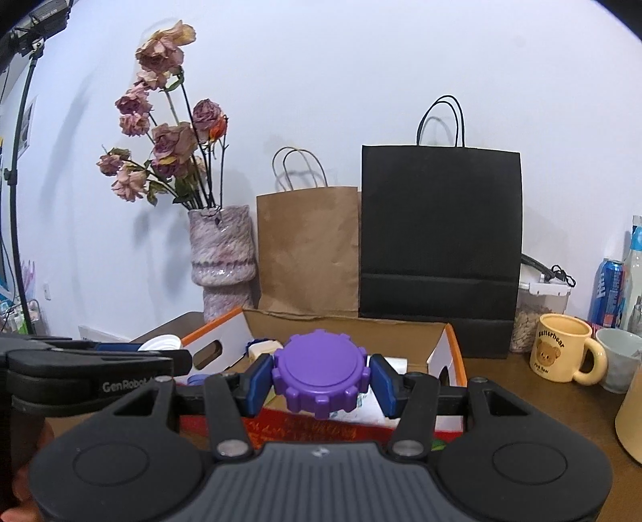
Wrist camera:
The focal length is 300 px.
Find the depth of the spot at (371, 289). 18.1 in.
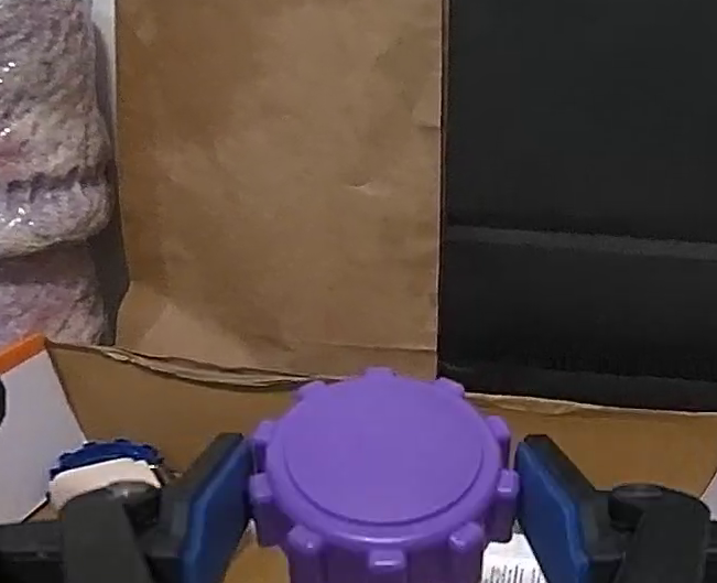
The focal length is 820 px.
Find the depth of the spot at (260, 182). 16.8 in.
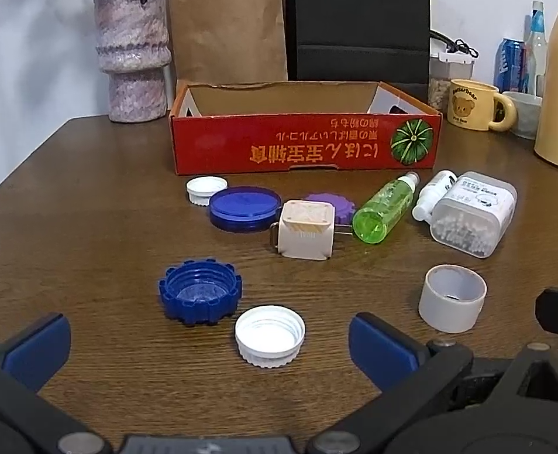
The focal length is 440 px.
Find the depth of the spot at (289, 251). 13.6 in.
